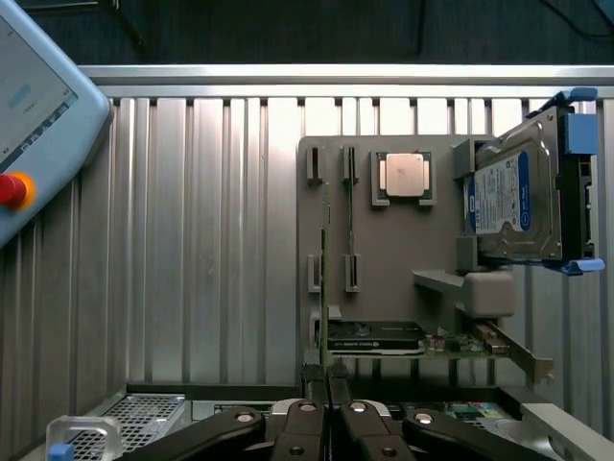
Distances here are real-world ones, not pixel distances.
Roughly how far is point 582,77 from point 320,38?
3.354 feet

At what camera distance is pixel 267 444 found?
9.8cm

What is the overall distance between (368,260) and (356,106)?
0.541ft

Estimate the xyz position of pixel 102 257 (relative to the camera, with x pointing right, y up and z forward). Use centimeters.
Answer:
(-21.6, -2.4, 39.7)

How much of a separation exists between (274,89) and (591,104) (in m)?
0.339

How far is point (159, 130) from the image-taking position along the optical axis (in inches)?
15.84

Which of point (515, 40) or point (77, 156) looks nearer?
point (77, 156)

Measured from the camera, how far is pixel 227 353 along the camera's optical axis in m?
0.391

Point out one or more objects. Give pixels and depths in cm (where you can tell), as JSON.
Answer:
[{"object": "silver processor", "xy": [403, 175], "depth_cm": 37.4}, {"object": "expansion card", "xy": [385, 338], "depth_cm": 31.2}, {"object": "teach pendant", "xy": [38, 106], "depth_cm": 36.6}, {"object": "hard drive", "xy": [518, 202], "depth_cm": 28.2}, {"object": "holder", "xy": [314, 276]}, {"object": "ribbed metal table", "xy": [193, 240], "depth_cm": 39.7}]

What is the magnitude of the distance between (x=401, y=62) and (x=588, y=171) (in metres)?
1.158

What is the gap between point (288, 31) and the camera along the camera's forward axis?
4.143 ft

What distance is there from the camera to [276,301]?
39.2cm

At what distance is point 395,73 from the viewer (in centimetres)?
40.1

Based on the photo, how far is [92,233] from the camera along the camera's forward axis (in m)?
0.398

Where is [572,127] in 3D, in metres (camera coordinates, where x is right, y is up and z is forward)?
(0.168, 0.068, 0.236)

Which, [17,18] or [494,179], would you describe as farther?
[17,18]

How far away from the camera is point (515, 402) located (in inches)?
13.46

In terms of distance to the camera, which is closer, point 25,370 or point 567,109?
point 567,109
